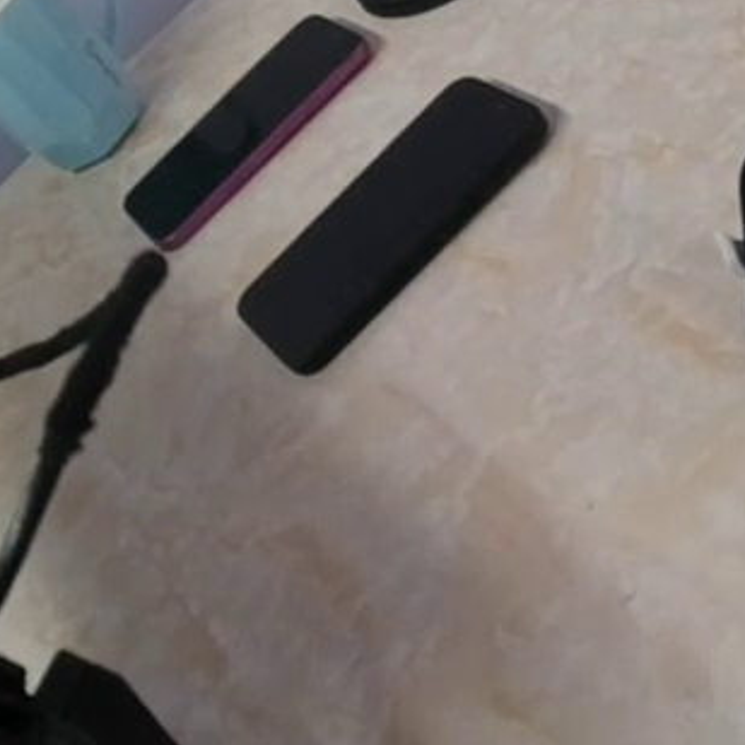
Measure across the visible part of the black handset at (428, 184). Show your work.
True size ≈ 14.8 cm
Edges: (268, 347), (518, 94)
Size in the image = √((518 − 268)² + (347 − 94)²) = 356 px
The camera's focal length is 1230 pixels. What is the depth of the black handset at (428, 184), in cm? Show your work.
Depth = focal length × true size / size in the image = 1230 × 14.8 / 356 = 51.1 cm
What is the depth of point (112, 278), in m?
0.606
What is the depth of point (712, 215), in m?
0.430
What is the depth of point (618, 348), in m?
0.413
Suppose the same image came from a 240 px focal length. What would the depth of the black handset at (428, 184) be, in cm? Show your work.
Depth = focal length × true size / size in the image = 240 × 14.8 / 356 = 10.0 cm
